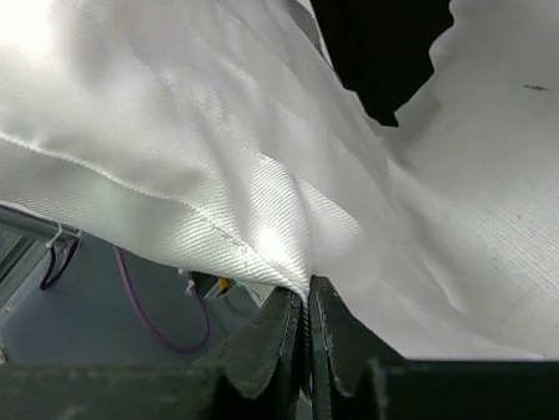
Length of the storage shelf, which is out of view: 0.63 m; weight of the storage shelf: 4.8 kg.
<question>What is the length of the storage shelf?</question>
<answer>The storage shelf is 0.63 m long.</answer>
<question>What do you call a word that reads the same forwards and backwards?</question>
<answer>A word that reads the same forwards and backwards is called a palindrome.</answer>
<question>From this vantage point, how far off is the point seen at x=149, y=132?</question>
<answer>Approx. 0.15 m</answer>
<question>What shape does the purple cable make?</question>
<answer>The purple cable hangs in a curved, U-like loop.</answer>
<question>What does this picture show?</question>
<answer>A dark gripper is pinching a piece of white fabric, with a black jagged-edged shape near the top and some cables in the background.</answer>
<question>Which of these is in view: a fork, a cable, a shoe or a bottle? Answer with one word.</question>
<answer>Cable</answer>
